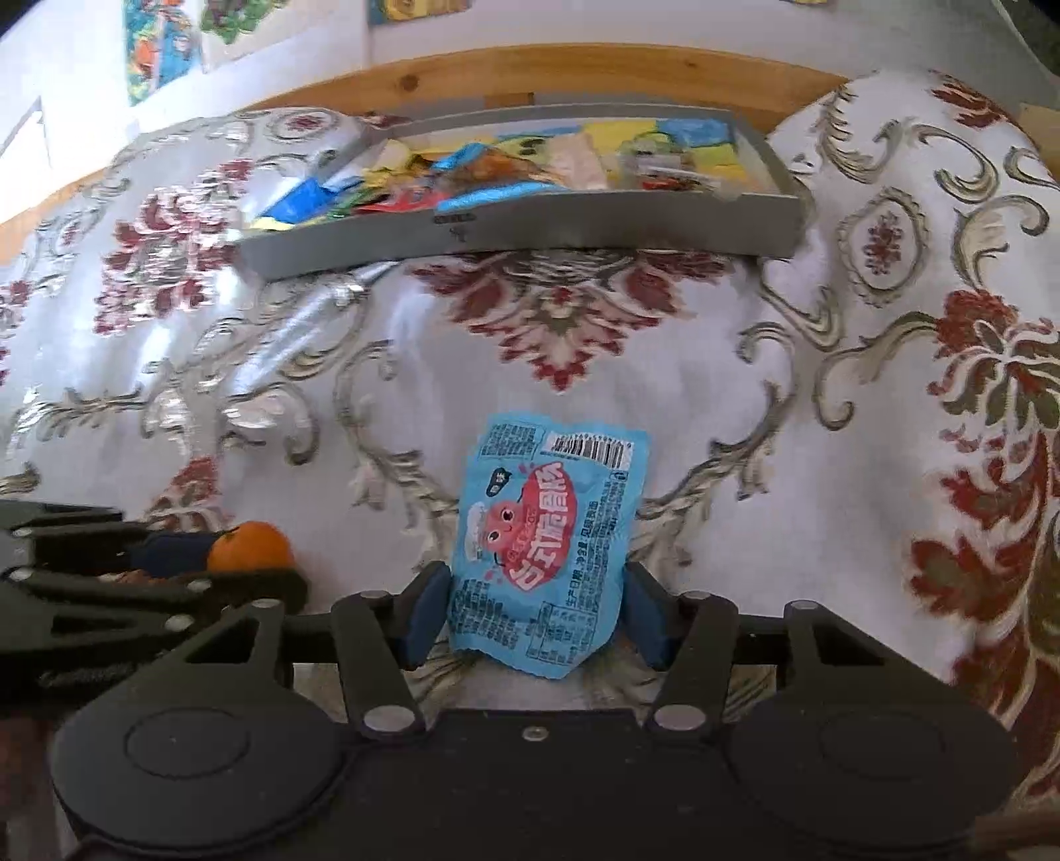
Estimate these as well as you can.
**Could a parallel gripper set to 3 centimeters close around the blue snack packet at <550, 497>? Return a boolean.**
false

